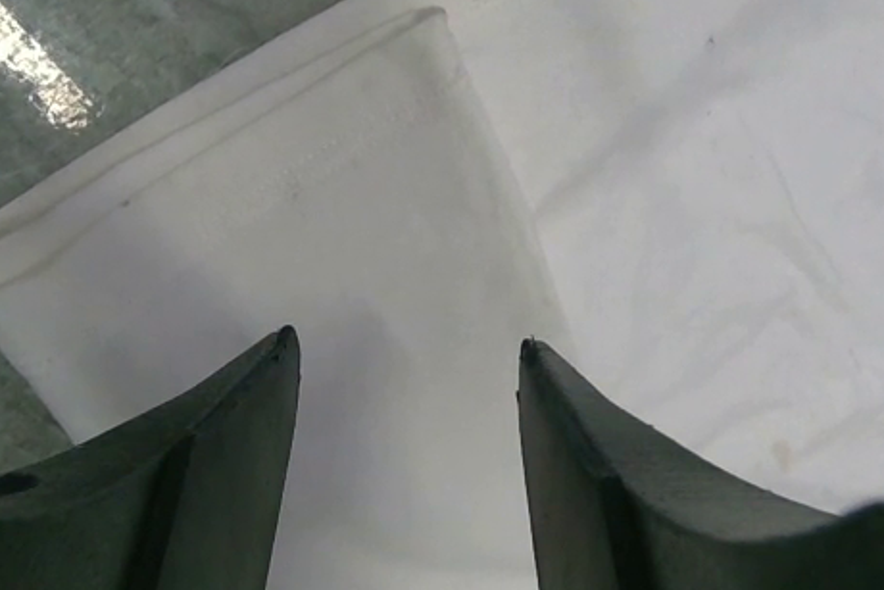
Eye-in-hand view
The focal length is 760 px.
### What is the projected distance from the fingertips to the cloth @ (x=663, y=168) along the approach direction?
11.8 centimetres.

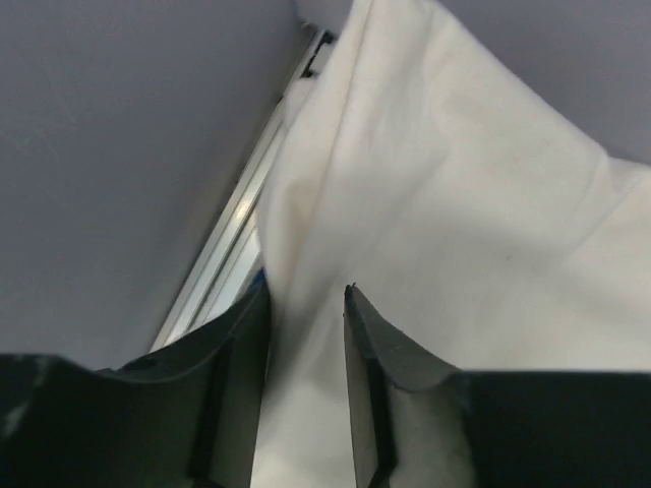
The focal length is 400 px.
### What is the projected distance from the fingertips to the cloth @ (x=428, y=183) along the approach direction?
10.0 centimetres.

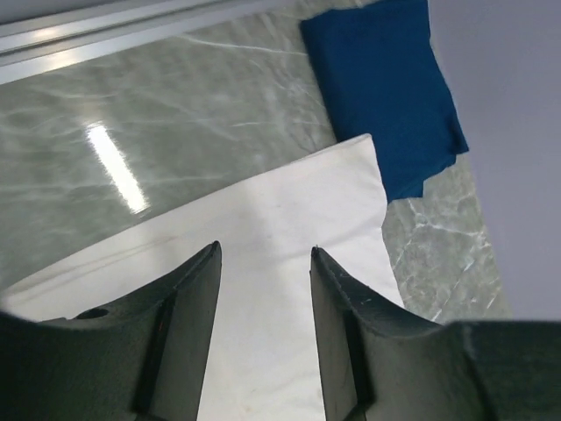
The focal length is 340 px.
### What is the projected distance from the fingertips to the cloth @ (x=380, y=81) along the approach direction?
28.8 centimetres.

